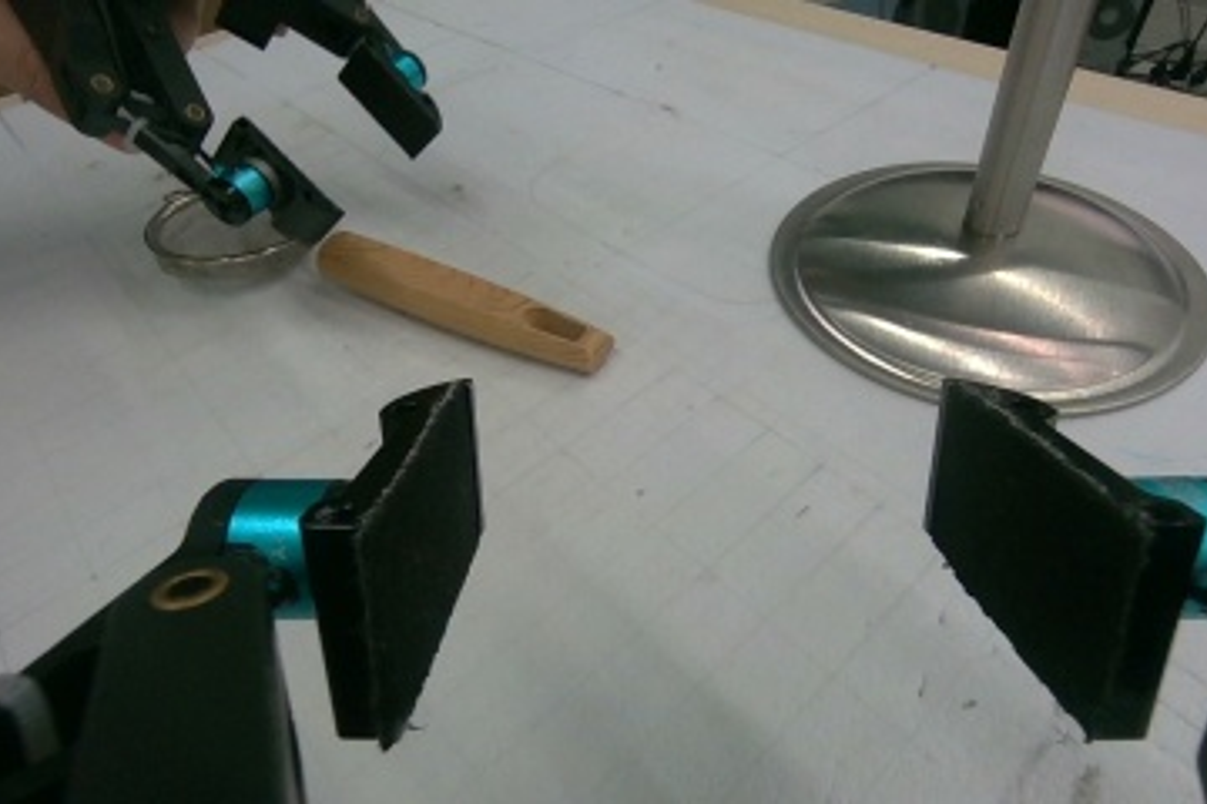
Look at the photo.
- Does the wooden handle fit in 5 centimetres of space side to side?
A. No
B. Yes
- B. Yes
- The wooden handle — depth?
A. 25.7 centimetres
B. 71.3 centimetres
C. 36.2 centimetres
D. 50.8 centimetres
- A. 25.7 centimetres
